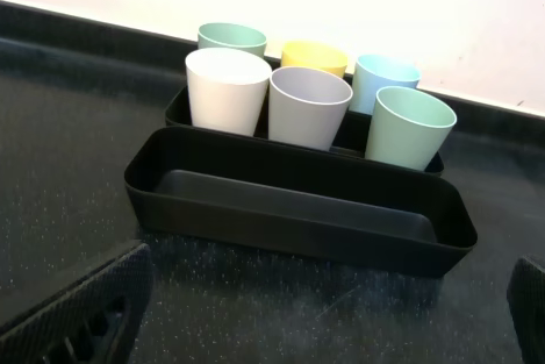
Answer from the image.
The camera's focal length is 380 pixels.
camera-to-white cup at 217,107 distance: 32 cm
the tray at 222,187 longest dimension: 26 cm
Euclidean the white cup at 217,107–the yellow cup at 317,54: 15 cm
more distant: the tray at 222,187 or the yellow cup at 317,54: The yellow cup
